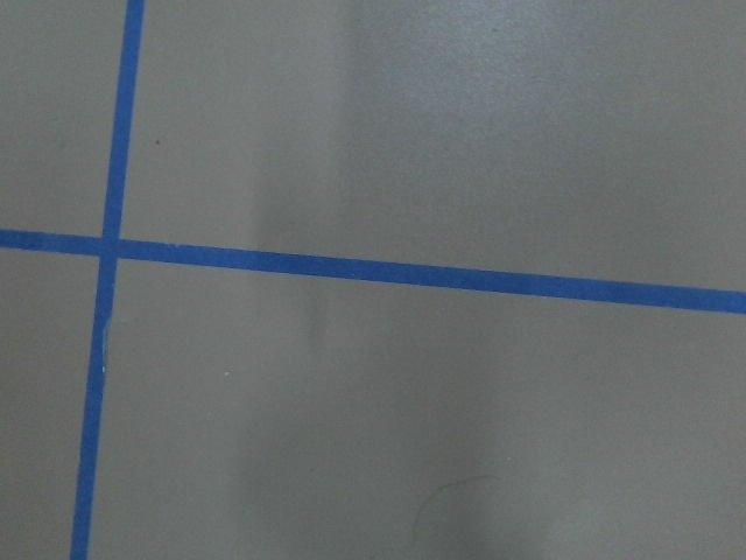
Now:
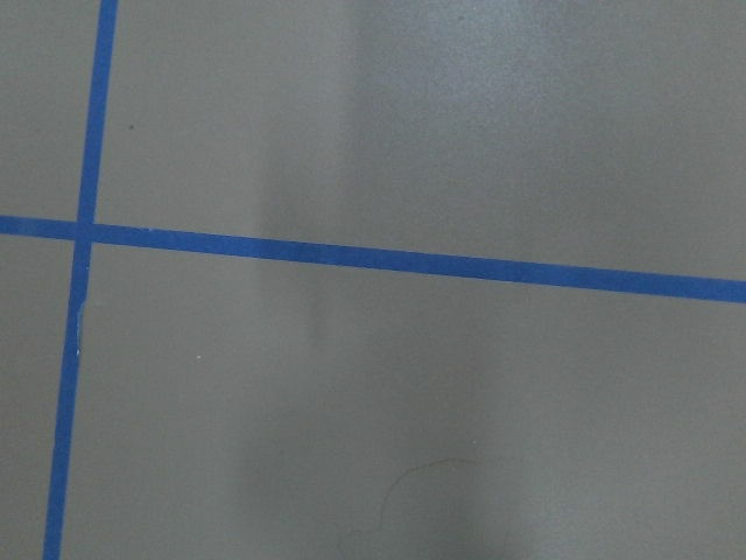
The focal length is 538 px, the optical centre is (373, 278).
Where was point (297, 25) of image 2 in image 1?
[325, 36]
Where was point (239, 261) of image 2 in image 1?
[267, 277]
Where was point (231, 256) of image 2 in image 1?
[259, 271]
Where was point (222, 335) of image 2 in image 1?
[250, 351]
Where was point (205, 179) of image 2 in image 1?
[232, 193]
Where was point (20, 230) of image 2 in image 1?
[44, 246]
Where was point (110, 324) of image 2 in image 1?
[136, 341]
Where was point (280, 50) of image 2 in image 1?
[307, 62]
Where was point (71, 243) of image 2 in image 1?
[97, 259]
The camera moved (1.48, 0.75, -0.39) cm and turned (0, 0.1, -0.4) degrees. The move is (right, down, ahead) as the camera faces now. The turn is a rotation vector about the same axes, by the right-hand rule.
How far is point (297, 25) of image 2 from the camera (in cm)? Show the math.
In image 1: (325, 36)
Lens distortion: small
Corrected for the turn = (325, 36) rotated by (0, -0.1, 0.4) degrees = (326, 36)
Shift in x = 326 - 297 = 29 px
Pixels from centre = 326 - 373 = -47 px
Depth = (focal length × move right - pixels from centre × move ahead) / shift = (538 × 1.48 - (-47) × (-0.39)) / 29 = (796.24 - 18.33) / 29 = 777.91 / 29 = 26.8 cm
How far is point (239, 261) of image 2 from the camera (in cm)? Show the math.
In image 1: (267, 277)
Lens distortion: small
Corrected for the turn = (267, 277) rotated by (0, -0.1, 0.4) degrees = (266, 276)
Shift in x = 266 - 239 = 27 px
Pixels from centre = 266 - 373 = -107 px
Depth = (focal length × move right - pixels from centre × move ahead) / shift = (538 × 1.48 - (-107) × (-0.39)) / 27 = (796.24 - 41.73) / 27 = 754.51 / 27 = 27.9 cm
